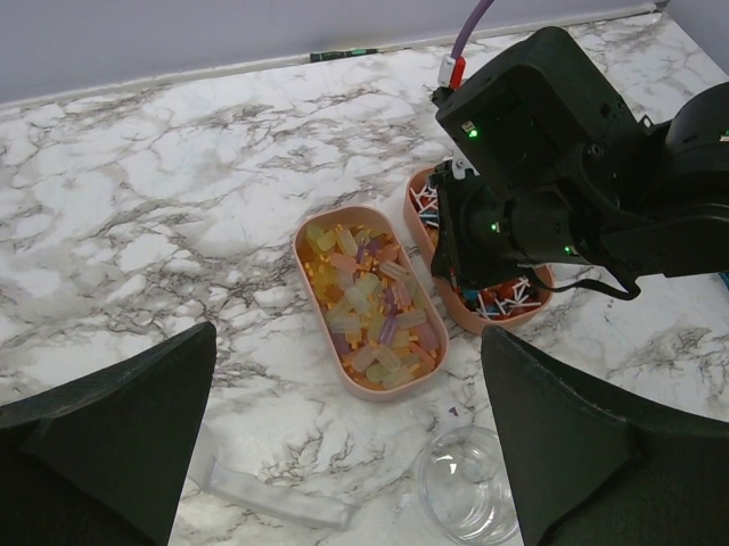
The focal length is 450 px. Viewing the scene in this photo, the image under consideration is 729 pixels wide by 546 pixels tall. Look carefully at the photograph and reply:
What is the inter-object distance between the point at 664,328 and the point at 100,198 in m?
0.623

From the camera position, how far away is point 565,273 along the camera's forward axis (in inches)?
19.06

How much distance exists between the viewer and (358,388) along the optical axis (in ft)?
1.221

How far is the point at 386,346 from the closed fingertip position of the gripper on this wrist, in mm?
259

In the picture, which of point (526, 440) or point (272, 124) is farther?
point (272, 124)

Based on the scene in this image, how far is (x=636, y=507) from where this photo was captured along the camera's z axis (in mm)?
65

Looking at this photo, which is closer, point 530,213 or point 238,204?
point 530,213

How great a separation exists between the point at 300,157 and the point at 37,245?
295 millimetres

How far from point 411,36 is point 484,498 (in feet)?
2.013

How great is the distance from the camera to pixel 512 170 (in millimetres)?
230

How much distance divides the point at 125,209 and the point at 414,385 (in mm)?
363

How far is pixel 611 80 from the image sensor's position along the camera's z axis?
64.2cm

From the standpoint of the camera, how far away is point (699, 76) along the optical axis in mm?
659

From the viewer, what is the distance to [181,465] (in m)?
0.121

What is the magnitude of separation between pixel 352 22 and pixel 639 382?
0.575 m

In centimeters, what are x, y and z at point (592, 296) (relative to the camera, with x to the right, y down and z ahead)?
(23.9, 1.9, 47.3)

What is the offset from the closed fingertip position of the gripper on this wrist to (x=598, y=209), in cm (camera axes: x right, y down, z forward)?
(11.8, -5.2, 6.5)

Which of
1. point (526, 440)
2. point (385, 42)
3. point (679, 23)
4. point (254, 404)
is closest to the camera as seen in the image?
point (526, 440)

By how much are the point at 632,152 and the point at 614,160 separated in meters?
0.018

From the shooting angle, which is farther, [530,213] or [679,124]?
[530,213]

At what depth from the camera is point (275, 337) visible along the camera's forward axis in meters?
0.430

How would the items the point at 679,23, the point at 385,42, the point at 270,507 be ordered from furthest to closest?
the point at 679,23 > the point at 385,42 > the point at 270,507

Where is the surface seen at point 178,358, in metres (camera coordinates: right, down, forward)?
(-0.051, 0.022, 0.119)

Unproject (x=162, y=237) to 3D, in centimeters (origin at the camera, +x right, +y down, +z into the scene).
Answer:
(-21.9, -4.4, 47.3)

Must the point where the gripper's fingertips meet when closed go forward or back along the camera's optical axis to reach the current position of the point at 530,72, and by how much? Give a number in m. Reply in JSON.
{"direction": "forward", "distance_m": 0.048}

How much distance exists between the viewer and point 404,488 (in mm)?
376

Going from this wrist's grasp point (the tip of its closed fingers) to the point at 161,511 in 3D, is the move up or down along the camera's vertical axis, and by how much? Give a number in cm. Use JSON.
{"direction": "down", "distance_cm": 3.9}
